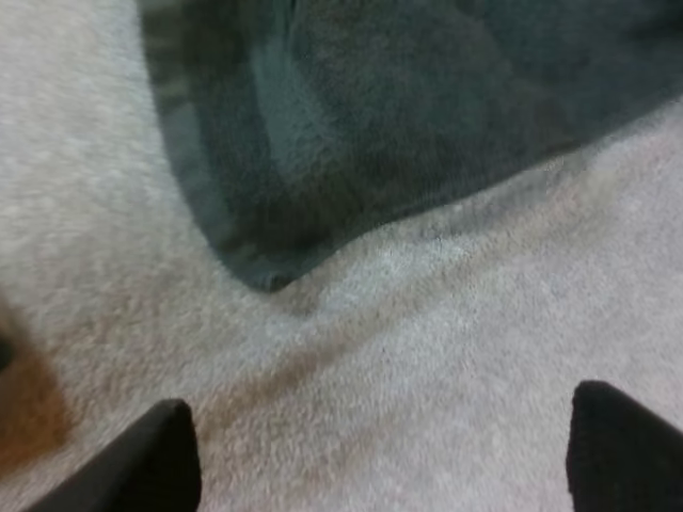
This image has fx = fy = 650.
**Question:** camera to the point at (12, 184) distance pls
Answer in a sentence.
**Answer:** The camera sees the point at (12, 184) at a depth of 26.5 cm.

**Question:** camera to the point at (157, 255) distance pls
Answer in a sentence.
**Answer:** The camera sees the point at (157, 255) at a depth of 26.8 cm.

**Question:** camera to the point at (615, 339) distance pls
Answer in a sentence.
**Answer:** The camera sees the point at (615, 339) at a depth of 28.7 cm.

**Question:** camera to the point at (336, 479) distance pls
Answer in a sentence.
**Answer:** The camera sees the point at (336, 479) at a depth of 26.8 cm.

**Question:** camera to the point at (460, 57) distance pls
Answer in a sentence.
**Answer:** The camera sees the point at (460, 57) at a depth of 28.7 cm.

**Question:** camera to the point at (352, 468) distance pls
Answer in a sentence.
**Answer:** The camera sees the point at (352, 468) at a depth of 26.9 cm.

